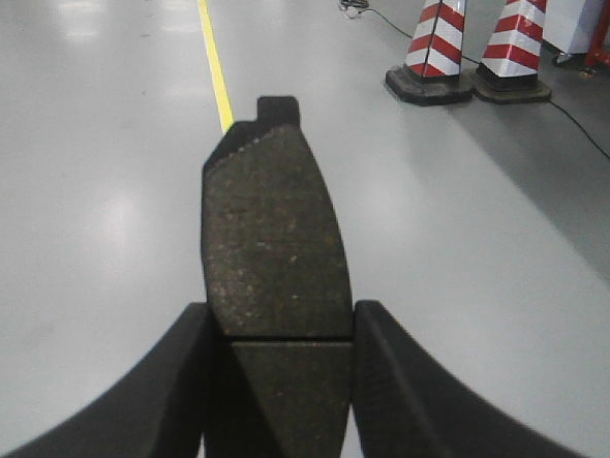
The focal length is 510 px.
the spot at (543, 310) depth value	4.7 feet.
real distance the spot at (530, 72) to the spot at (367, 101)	2.6 feet.
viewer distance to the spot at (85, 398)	3.8 feet.
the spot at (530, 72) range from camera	8.1 feet.
